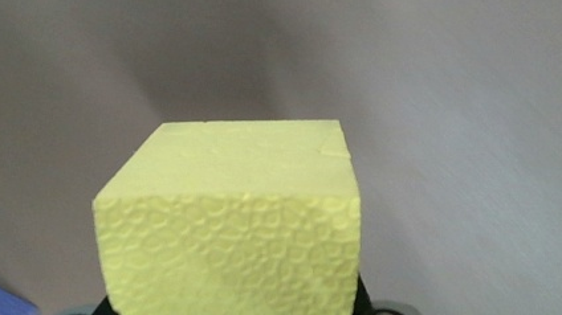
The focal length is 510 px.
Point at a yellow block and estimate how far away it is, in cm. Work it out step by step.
Pixel: (229, 220)
Edge pixels: (101, 260), (357, 260)
Span in pixels = 357 - 101 = 256 px
True span: about 5.7 cm
Depth = focal length * true span / span in pixels = 510 * 5.7 / 256 = 11.4 cm
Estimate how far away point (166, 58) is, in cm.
28.0
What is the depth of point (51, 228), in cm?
29.9
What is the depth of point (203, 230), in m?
0.11
